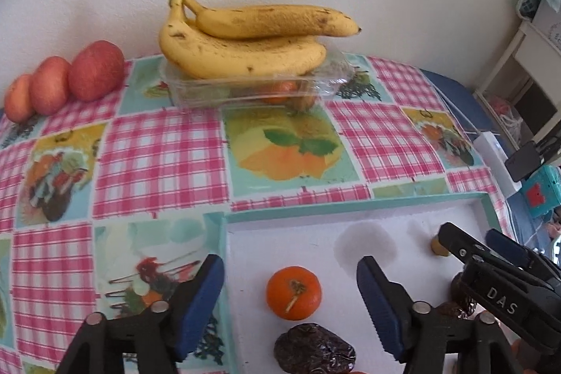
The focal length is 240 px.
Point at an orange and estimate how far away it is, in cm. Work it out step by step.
Location: (293, 292)
Edges: (265, 293), (322, 293)
Span in the image = 322 - 265 = 57 px
Actual span ≈ 3.4 cm
Depth = focal length · actual span / span in the image = 240 · 3.4 / 57 = 14.3 cm
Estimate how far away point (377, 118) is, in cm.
26.9
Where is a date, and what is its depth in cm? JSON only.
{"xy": [314, 350], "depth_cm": 11.5}
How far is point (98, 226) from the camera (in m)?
0.149
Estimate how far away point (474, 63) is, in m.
0.387
